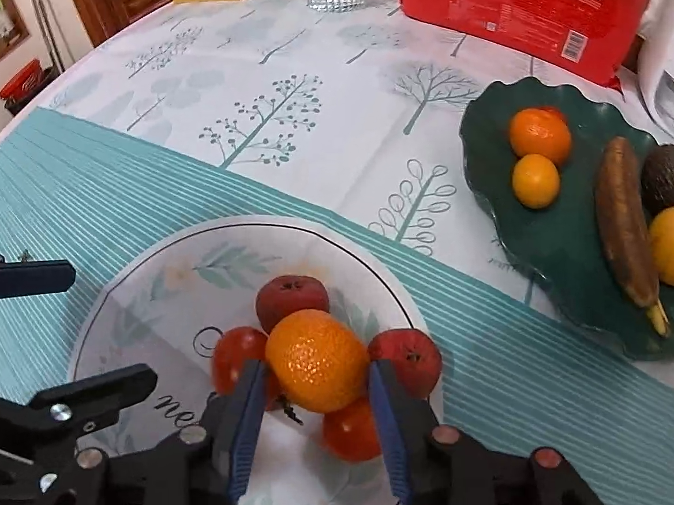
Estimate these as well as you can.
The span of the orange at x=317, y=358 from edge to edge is 0.03 metres.
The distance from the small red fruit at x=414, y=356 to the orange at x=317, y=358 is 0.04 metres.
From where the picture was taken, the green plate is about 0.17 metres away.
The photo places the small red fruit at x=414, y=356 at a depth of 0.13 metres.
